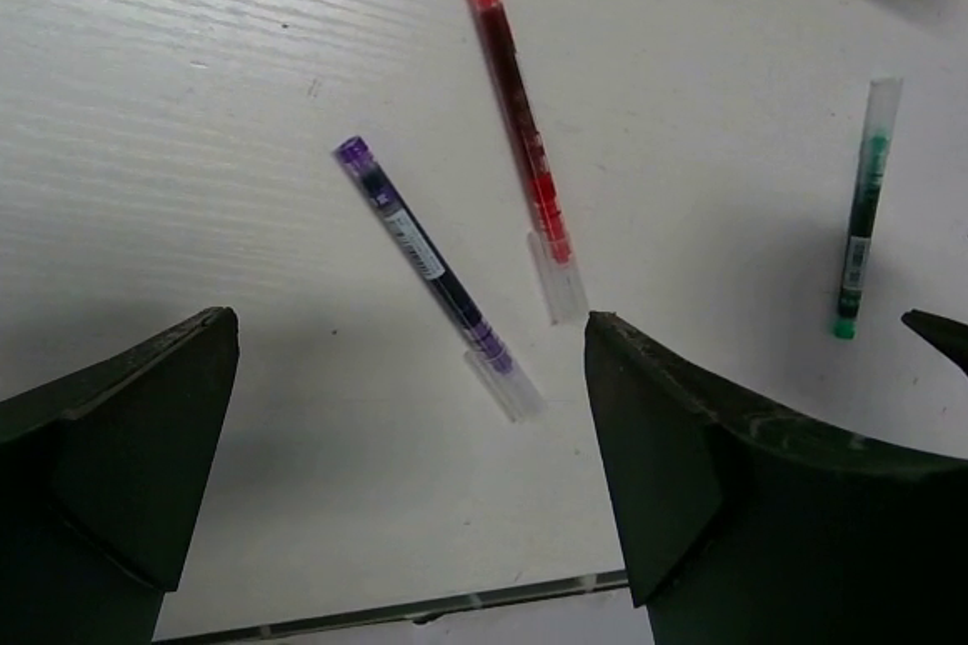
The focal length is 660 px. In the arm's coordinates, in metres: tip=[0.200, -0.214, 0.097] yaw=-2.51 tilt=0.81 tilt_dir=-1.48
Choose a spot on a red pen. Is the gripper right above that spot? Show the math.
Red pen: pixel (552, 249)
Spot straight below the gripper: (297, 252)
Gap right in the image ≈ 0.101 m
Gap up in the image ≈ -0.007 m
Image right, in the arm's axes = (cos(yaw), sin(yaw)) = (cos(-2.51), sin(-2.51)) = (-0.807, -0.590)
Image up, in the arm's axes = (-sin(yaw), cos(yaw)) = (0.590, -0.807)
Move = gap right · image right + gap up · image up = 0.101 · (-0.807, -0.590) + (-0.007) · (0.590, -0.807) = (-0.086, -0.054) m
Goal = tip + move = (0.200, -0.214) + (-0.086, -0.054) = (0.114, -0.268) m
Length of the move = √((-0.086)² + (-0.054)²) = 0.102 m
Lined up (within 0.02 m)? 0.102 ≥ 0.02, so no
